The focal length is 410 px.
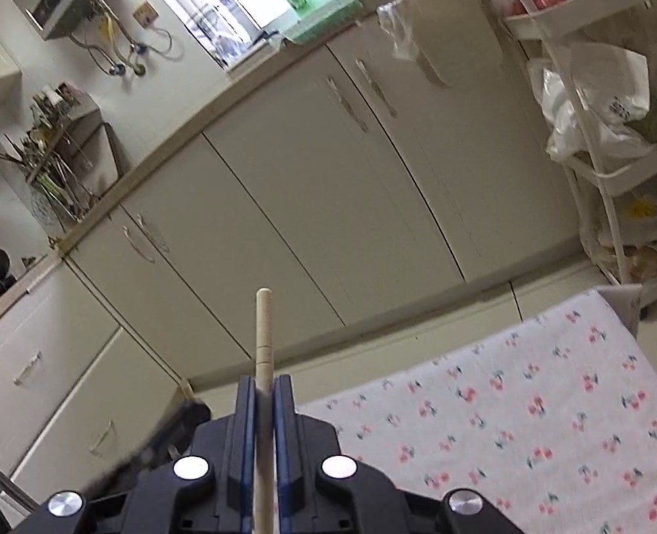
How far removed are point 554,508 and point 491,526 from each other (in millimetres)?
209

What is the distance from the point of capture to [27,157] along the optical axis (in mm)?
1468

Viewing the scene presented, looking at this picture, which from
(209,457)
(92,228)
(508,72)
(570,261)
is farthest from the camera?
(92,228)

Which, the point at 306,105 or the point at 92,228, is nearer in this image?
the point at 306,105

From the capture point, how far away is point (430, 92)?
0.778m

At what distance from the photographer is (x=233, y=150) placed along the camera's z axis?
940 mm

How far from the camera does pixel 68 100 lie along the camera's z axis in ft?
4.457

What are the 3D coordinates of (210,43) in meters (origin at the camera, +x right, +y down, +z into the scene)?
(-0.412, -0.856, 1.315)

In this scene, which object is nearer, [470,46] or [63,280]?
[470,46]

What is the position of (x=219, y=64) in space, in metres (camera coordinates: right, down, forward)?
(-0.378, -0.762, 1.335)

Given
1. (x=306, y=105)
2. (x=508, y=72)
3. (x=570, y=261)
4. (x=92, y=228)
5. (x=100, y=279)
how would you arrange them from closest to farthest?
(x=508, y=72) < (x=306, y=105) < (x=570, y=261) < (x=92, y=228) < (x=100, y=279)

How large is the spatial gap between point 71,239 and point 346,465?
141.8 cm

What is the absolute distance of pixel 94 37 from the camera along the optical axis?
4.158 ft

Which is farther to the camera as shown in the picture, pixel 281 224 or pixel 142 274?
pixel 142 274

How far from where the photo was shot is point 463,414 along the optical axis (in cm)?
30.2

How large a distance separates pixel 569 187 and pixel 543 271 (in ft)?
0.821

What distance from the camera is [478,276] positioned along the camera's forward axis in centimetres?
101.8

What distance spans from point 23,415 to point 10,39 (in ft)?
5.725

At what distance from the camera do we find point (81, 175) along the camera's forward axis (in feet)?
4.951

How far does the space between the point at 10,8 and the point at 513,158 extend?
2.173m

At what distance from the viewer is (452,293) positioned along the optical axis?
3.496ft

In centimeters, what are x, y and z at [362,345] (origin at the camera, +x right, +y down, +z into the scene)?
(10.5, 23.2, 119.8)

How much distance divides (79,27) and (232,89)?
1.075 m
